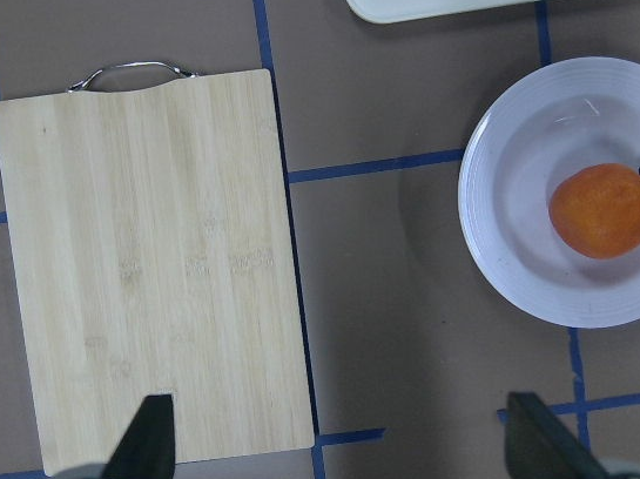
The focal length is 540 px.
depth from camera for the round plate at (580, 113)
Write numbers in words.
Forty-six centimetres.
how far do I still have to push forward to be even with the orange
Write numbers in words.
Twenty-seven centimetres.
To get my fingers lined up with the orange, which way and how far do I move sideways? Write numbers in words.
Twenty-two centimetres to the right.
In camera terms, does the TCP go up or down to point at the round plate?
Up.
